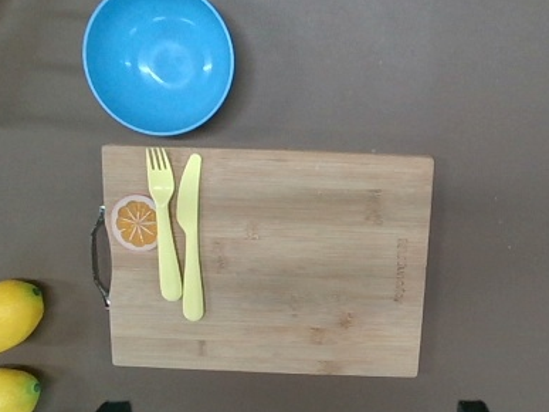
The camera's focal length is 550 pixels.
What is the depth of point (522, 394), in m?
0.603
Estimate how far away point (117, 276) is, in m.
0.568
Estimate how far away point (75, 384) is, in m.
0.605
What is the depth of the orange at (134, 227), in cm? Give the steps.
Physical span ≈ 5.5 cm
Endpoints: (134, 195), (134, 249)
Span in the image = 249 - 195 = 54 px
Distance from the camera = focal length × physical span / span in the image = 550 × 5.5 / 54 = 56.0 cm
